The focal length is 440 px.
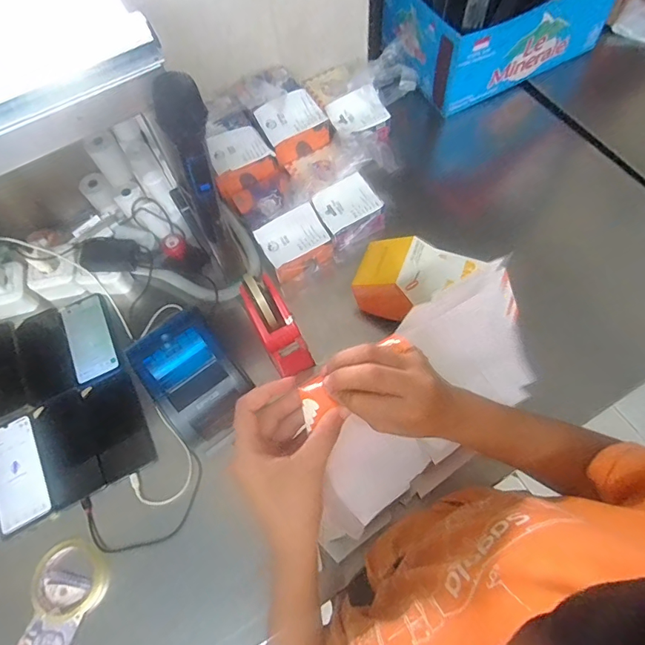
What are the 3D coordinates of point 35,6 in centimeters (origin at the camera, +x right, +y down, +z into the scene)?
(-40.5, -44.6, 61.6)

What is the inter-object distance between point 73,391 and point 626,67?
130.4 cm

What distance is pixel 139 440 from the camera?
26.42 inches

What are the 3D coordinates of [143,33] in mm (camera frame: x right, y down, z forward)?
(-282, -454, 688)

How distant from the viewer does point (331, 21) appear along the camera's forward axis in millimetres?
813

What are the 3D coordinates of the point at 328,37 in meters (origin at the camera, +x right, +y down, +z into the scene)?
(0.011, -0.542, 0.832)

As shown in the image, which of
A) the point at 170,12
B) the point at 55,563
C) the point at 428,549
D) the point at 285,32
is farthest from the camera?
the point at 285,32

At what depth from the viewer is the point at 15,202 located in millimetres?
822

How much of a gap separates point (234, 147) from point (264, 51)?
7.46 inches

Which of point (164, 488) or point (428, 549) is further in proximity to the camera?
point (164, 488)

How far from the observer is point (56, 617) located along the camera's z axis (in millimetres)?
569

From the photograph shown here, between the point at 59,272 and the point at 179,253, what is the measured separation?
20.7 cm

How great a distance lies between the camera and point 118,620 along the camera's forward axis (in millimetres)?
575

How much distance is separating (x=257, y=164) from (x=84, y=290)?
38.3cm

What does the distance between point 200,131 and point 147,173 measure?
0.303 m

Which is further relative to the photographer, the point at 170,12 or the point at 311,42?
the point at 311,42

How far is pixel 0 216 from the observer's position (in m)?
0.816

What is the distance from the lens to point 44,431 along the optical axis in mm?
682

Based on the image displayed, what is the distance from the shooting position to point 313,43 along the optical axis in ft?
2.715

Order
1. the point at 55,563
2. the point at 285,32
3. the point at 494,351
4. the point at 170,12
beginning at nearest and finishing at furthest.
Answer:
1. the point at 494,351
2. the point at 55,563
3. the point at 170,12
4. the point at 285,32

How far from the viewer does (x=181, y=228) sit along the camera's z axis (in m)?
0.776

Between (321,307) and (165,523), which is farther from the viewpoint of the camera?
(321,307)

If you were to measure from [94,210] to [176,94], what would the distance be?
483 millimetres
